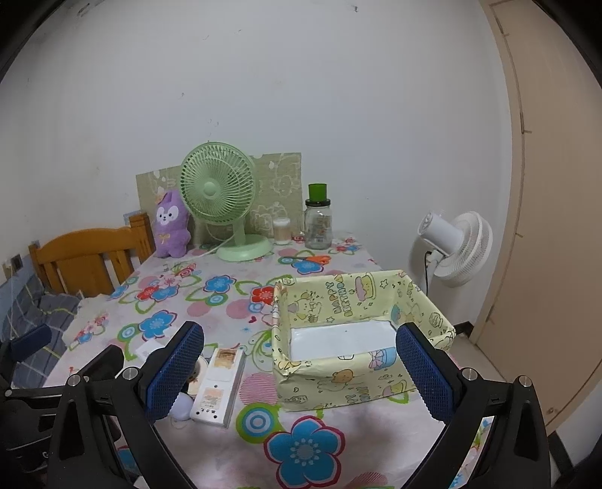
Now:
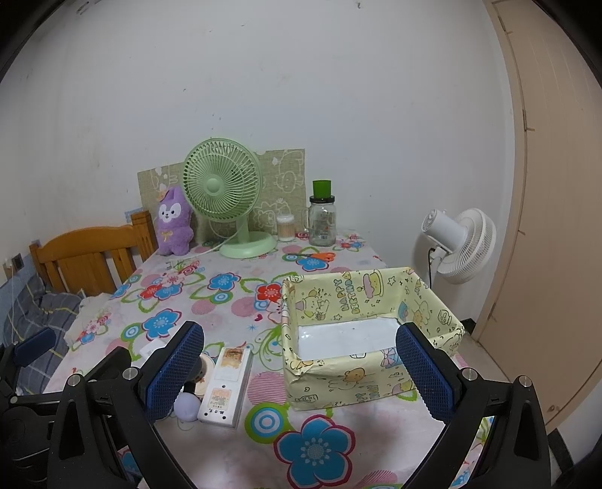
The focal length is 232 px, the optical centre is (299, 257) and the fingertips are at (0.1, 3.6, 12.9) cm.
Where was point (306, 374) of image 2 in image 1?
[294, 374]
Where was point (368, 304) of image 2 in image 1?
[360, 307]
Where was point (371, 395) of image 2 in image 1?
[361, 397]
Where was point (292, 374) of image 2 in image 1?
[281, 375]
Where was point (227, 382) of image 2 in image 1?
[219, 382]
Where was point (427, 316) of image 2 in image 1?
[419, 319]
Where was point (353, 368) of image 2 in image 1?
[340, 370]
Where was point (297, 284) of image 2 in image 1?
[289, 286]
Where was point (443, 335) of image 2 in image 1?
[433, 338]
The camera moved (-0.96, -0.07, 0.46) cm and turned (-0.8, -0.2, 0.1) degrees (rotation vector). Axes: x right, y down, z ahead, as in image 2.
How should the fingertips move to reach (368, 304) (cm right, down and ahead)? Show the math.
Same point in image 1: (360, 307)
Lens distortion: small
Without the rotation = (360, 307) rotated by (0.8, 0.2, -0.1) degrees = (361, 304)
Shift in x = 361 − 368 = -7 px, too small to triangulate
Depth ≈ 34.2 cm
Right of the camera ≈ 10.7 cm
Down from the camera ≈ 7.3 cm
From the fingertips = (right, down, depth) − fingertips = (10.7, 7.3, 34.2) − (0.1, 3.6, 12.9) = (10.6, 3.7, 21.3) cm
Would closing now pinch that exact spot? no
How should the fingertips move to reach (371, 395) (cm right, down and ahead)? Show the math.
Same point in image 1: (361, 397)
Lens distortion: too large to triangulate
Depth ≈ 22.2 cm
Right of the camera ≈ 8.2 cm
Down from the camera ≈ 15.7 cm
From the fingertips = (right, down, depth) − fingertips = (8.2, 15.7, 22.2) − (0.1, 3.6, 12.9) = (8.1, 12.1, 9.3) cm
Would closing now pinch that exact spot? no
